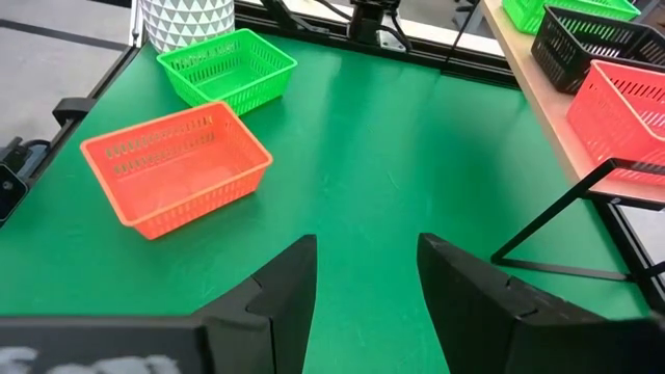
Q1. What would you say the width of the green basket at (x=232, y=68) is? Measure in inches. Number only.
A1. 6.2

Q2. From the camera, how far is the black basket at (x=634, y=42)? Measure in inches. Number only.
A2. 16.6

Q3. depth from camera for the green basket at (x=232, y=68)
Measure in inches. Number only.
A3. 20.3

